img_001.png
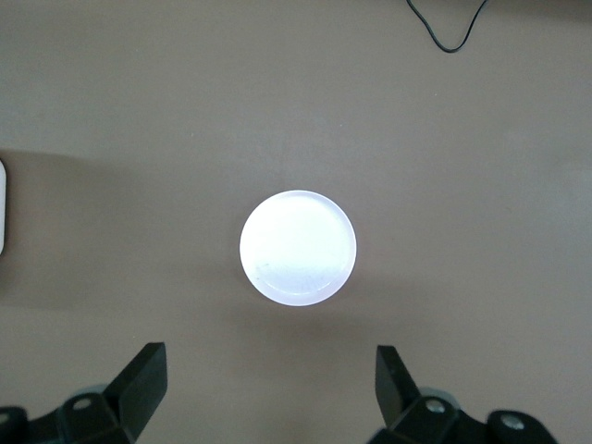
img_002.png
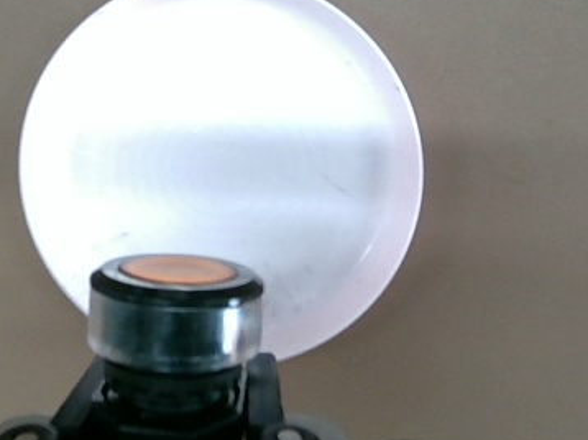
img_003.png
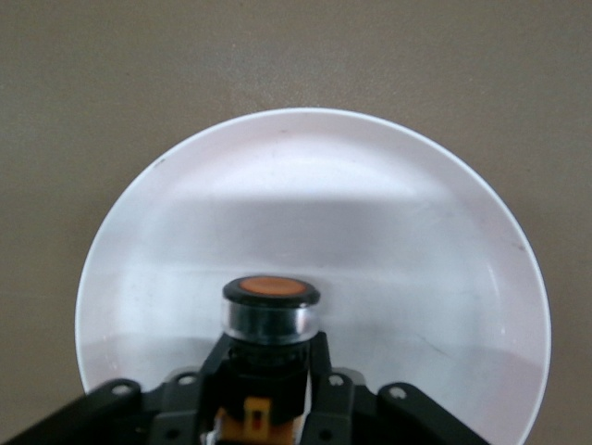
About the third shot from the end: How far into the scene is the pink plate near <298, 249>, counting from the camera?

57.9cm

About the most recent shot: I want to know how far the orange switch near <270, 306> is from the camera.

12.1cm

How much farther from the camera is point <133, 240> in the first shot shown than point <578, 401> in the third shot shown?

43.3cm

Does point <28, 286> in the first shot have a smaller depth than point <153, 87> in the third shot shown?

No

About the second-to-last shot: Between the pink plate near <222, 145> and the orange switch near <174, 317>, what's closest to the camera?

The orange switch

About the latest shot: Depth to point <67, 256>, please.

16.0cm

